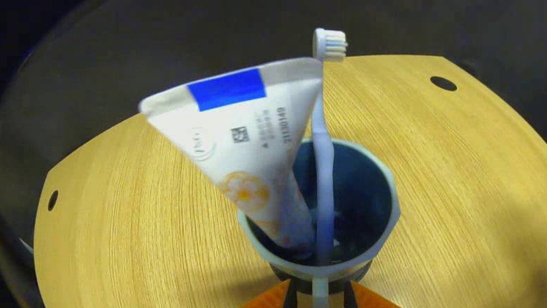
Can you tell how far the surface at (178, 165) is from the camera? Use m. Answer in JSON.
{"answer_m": 0.300}
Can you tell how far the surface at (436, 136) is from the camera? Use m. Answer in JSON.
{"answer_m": 0.252}
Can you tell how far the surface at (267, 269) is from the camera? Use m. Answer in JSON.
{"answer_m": 0.186}
